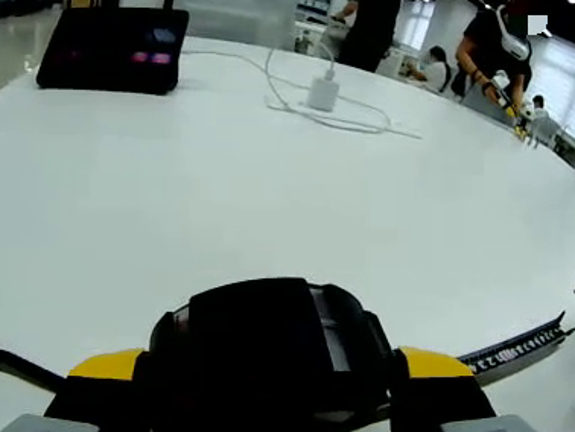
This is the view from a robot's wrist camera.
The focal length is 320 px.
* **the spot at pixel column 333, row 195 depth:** 0.309 m.
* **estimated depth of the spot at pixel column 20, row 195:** 0.195 m.
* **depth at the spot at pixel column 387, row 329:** 0.195 m.
